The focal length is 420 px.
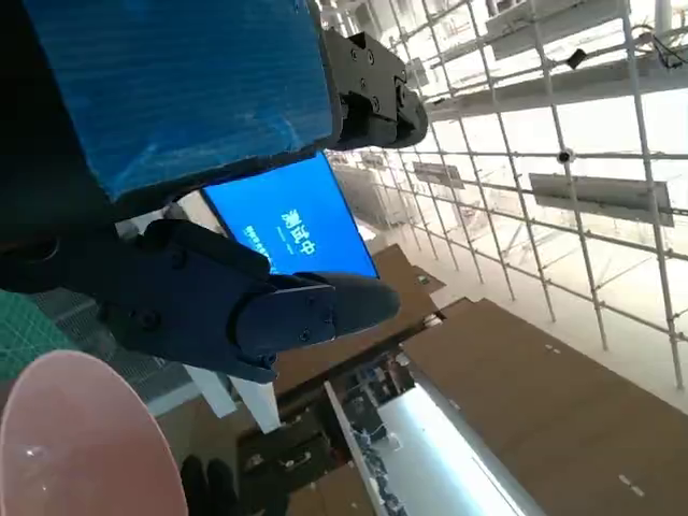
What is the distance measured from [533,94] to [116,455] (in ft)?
11.16

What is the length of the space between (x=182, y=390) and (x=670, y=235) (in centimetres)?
289.9

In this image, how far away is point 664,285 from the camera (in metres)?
2.75

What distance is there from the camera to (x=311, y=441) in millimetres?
2969

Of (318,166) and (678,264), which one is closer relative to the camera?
(318,166)

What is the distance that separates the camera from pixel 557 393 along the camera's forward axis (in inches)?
107.90

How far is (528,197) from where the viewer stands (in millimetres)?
3664

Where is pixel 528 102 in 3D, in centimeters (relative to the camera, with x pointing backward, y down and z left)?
(-311.2, -117.6, -138.0)

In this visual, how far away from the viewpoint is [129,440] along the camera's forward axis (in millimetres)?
347

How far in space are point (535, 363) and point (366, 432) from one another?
133.5 centimetres

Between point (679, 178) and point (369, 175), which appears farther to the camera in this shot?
point (369, 175)

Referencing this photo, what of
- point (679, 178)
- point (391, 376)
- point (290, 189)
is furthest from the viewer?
point (391, 376)

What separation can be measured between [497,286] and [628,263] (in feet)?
5.03

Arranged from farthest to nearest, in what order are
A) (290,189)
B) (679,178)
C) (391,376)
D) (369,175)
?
1. (369,175)
2. (391,376)
3. (679,178)
4. (290,189)

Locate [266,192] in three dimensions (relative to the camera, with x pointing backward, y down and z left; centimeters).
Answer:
(-116.9, -18.8, 21.2)

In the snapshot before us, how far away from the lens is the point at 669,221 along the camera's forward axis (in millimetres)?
2543

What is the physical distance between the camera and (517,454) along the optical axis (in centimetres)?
244.9

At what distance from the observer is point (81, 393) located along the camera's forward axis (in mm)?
325

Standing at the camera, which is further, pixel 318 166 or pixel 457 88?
pixel 457 88

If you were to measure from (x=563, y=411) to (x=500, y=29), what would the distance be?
265.6 cm

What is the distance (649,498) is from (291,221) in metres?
2.28

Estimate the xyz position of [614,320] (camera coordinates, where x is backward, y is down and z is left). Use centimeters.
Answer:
(-326.5, 47.0, -212.3)

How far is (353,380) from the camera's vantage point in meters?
3.60
